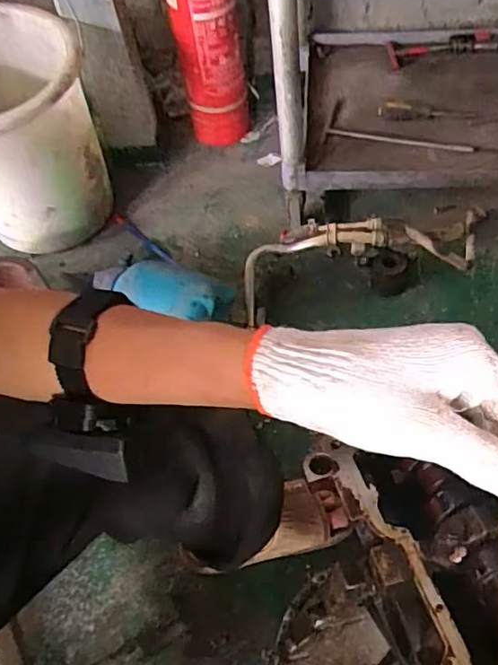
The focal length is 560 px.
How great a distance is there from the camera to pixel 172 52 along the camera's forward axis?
1234mm

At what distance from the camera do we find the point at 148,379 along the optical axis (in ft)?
1.04

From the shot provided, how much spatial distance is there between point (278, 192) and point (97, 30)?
15.83 inches

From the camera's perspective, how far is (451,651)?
0.23 m

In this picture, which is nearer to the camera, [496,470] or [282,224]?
[496,470]

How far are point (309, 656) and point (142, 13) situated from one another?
119.0cm

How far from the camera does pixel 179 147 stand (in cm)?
132.6

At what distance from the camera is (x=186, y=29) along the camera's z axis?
1.11m

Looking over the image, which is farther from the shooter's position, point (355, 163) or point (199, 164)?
point (199, 164)

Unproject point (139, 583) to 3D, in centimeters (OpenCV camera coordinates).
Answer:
(-15.7, 36.5, 78.5)

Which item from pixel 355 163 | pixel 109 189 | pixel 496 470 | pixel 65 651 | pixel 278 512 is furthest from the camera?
pixel 109 189

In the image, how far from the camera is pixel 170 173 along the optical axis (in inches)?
49.45

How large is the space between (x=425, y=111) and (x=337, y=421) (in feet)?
3.24

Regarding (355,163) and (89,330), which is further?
(355,163)

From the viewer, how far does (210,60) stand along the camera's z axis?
112.4cm

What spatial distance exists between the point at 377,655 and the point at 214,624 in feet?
1.14

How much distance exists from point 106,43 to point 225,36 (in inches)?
8.16

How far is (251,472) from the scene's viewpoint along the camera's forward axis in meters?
0.55

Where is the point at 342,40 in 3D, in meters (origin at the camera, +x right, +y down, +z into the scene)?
(0.198, -0.584, 1.227)

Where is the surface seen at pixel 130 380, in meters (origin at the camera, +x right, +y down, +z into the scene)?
(-0.066, 0.029, 0.324)

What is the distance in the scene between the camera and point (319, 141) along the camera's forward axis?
3.585ft

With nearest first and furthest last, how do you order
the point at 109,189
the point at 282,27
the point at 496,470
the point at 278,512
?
the point at 496,470, the point at 278,512, the point at 282,27, the point at 109,189

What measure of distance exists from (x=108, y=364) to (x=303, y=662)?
0.37m
